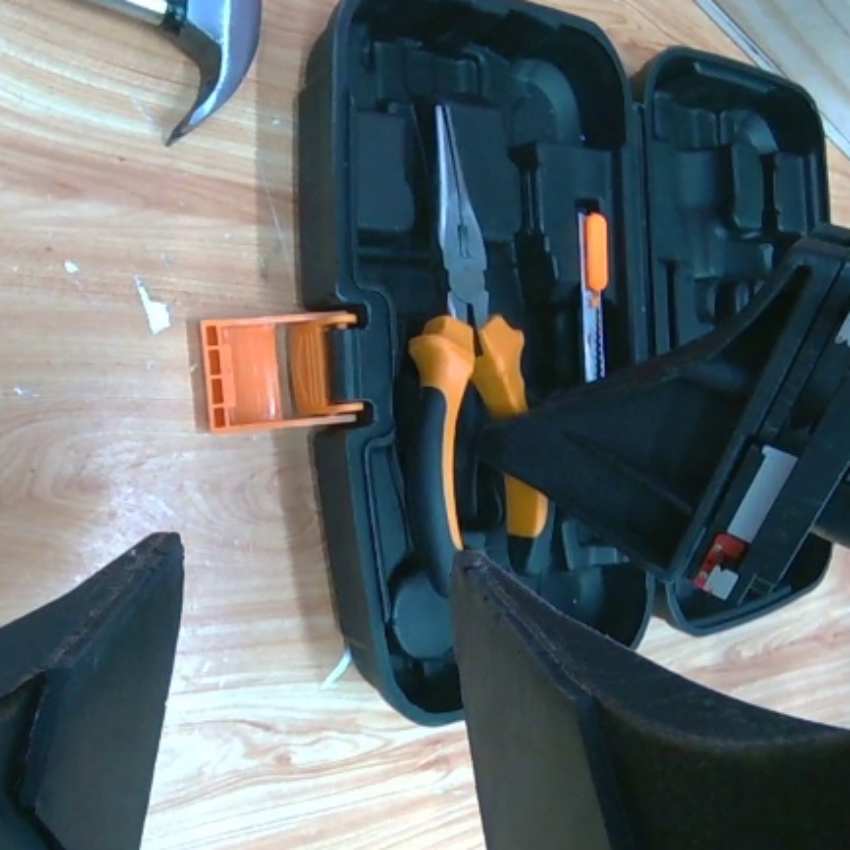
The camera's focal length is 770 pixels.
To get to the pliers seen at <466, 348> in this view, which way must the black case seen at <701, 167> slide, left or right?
left

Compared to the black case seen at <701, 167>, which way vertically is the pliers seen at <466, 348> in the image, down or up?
down

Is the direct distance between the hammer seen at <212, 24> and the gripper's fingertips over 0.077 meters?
yep

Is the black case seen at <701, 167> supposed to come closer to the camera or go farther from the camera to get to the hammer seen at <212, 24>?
closer

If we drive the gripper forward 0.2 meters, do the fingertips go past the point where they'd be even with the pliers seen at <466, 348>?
yep

